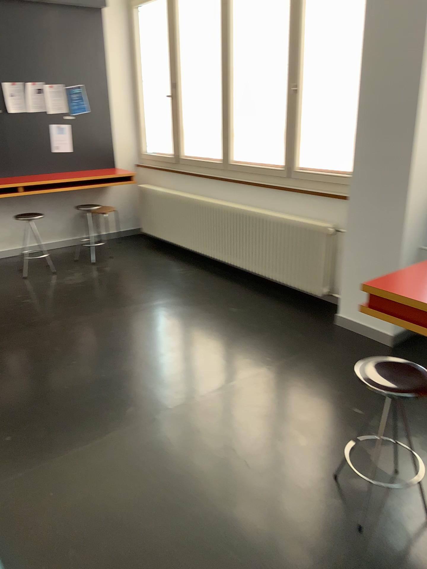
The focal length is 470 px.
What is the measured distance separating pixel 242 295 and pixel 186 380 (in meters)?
1.46

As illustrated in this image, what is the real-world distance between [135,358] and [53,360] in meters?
0.54

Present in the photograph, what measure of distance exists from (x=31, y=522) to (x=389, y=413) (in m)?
1.81

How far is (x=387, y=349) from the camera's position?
318 centimetres

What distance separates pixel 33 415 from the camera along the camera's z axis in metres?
2.56

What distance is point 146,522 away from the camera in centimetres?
189

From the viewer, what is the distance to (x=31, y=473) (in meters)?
2.15

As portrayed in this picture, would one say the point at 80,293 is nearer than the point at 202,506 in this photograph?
No

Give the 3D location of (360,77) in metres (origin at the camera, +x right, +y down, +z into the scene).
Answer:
(0.93, -1.26, 2.97)

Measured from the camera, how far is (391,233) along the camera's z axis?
3.05 m

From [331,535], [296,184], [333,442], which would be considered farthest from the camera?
[296,184]

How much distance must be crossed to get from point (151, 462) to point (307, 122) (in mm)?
2943

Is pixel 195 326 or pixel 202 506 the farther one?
pixel 195 326

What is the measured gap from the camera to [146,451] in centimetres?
229

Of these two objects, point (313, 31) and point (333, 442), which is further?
point (313, 31)

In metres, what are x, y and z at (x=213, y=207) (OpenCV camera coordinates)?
(0.01, -0.72, 4.80)

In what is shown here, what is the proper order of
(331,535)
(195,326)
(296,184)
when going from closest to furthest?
1. (331,535)
2. (195,326)
3. (296,184)

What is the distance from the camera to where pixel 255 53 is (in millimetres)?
4281

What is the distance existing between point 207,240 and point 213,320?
147 cm

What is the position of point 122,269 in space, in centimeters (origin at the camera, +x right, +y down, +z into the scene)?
(-95, -10, 497)

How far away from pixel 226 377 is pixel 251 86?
285 centimetres

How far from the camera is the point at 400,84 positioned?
9.18 ft

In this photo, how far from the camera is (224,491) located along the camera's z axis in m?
2.05
